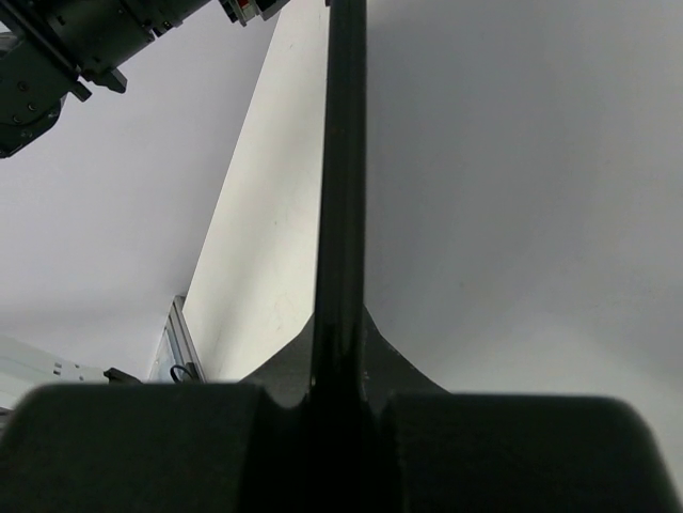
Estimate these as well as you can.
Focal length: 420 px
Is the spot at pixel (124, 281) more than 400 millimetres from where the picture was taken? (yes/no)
Yes.
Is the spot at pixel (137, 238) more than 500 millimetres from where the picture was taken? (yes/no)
Yes.
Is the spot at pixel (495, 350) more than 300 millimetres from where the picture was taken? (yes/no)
No.
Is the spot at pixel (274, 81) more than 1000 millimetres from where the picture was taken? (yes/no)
No.
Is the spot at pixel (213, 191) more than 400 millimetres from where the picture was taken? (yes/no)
Yes.
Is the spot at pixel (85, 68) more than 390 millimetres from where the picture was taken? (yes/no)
No.
